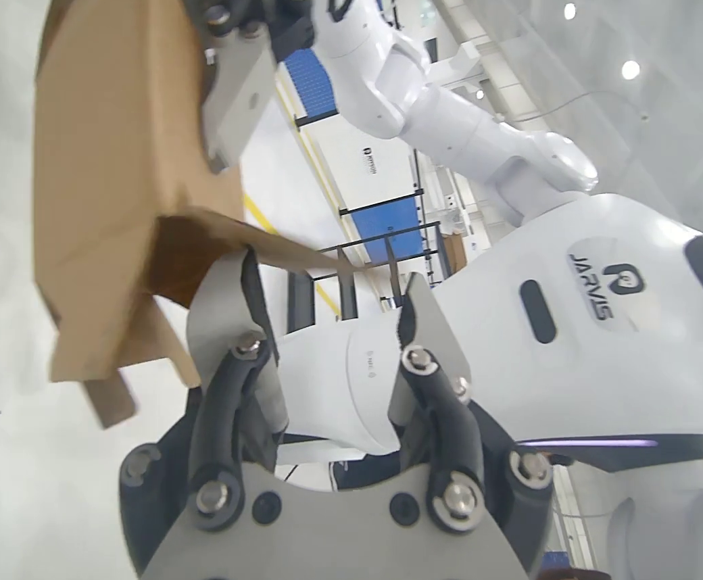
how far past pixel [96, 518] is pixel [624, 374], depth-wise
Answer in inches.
1.5

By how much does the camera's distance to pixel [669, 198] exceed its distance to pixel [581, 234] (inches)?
117.2

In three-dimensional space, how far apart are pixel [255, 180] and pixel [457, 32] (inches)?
197.8

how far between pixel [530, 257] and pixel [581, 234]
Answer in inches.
2.1

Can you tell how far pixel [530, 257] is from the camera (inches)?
14.2

